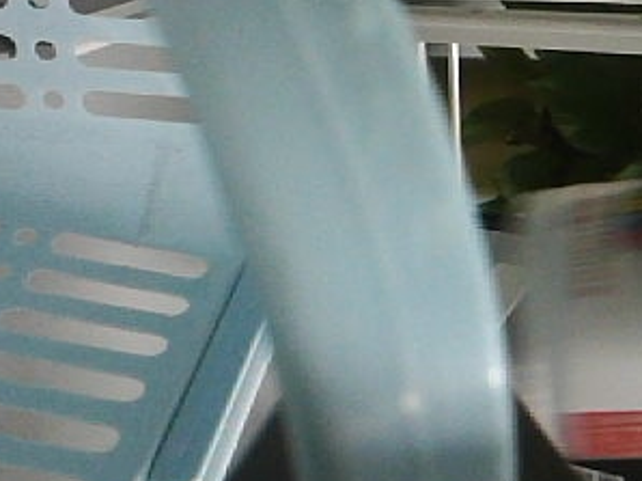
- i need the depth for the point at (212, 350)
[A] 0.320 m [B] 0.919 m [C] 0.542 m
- A
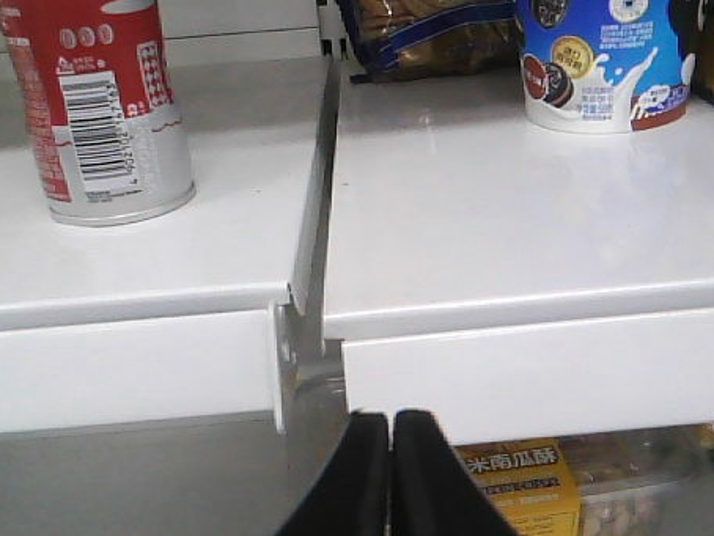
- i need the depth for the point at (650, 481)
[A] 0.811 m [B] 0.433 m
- B
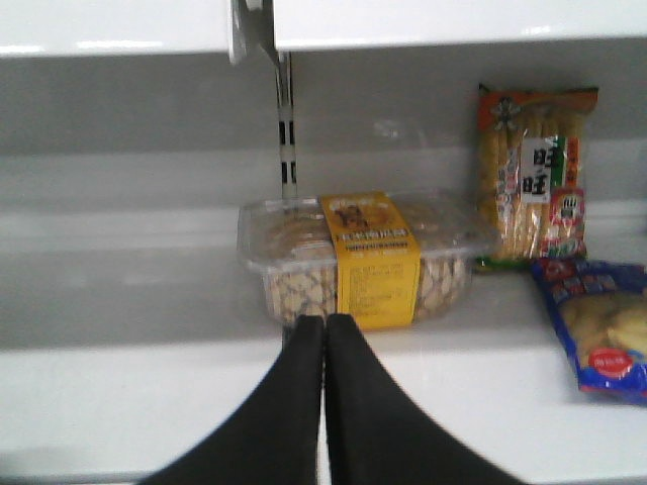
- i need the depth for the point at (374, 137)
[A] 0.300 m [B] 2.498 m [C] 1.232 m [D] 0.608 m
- D
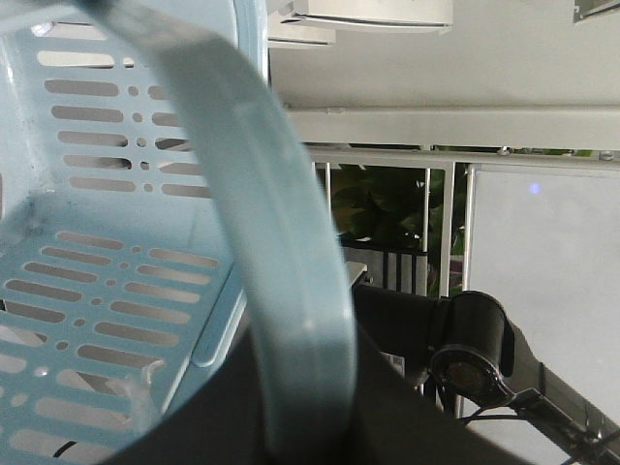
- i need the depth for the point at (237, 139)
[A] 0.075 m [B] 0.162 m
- A
